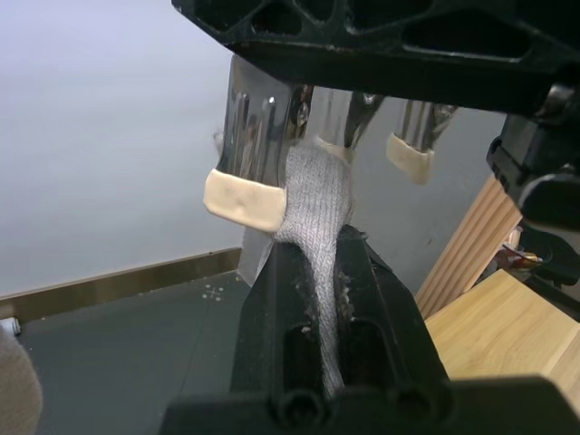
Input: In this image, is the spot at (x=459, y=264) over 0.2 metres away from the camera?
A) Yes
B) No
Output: A
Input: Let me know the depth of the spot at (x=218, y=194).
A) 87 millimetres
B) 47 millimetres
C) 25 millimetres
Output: A
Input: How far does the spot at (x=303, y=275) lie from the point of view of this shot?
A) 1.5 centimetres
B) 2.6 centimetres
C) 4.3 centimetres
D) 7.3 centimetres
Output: D
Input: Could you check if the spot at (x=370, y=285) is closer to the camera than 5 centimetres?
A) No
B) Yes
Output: A
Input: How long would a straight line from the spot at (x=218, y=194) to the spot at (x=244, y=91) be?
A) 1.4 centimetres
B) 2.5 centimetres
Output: B
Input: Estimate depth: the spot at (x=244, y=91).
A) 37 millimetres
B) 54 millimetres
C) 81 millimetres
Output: C
